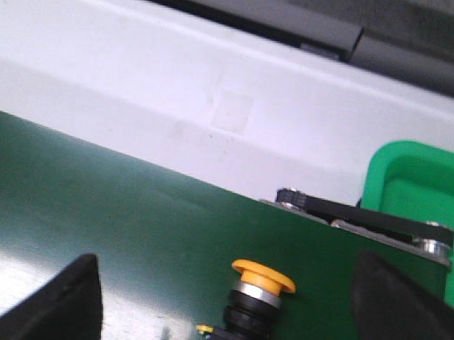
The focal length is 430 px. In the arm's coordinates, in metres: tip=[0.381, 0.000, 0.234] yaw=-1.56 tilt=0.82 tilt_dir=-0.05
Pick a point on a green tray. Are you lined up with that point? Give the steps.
Green tray: pixel (417, 181)
Spot straight below the gripper: (223, 336)
Gap right in the picture ≈ 0.168 m
Gap up in the picture ≈ 0.128 m
Picture right, in the arm's axes = (cos(yaw), sin(yaw)) = (cos(-1.56), sin(-1.56)) = (0.011, -1.000)
Picture up, in the arm's axes = (-sin(yaw), cos(yaw)) = (1.000, 0.011)
Move = gap right * picture right + gap up * picture up = 0.168 * (0.011, -1.000) + 0.128 * (1.000, 0.011) = (0.130, -0.167) m
New position = tip + move = (0.381, 0.000) + (0.130, -0.167) = (0.511, -0.167) m
Distance to move = sqrt(0.130^2 + (-0.167)^2) = 0.212 m
Lined up (within 0.02 m)? 0.212 >= 0.02, so no
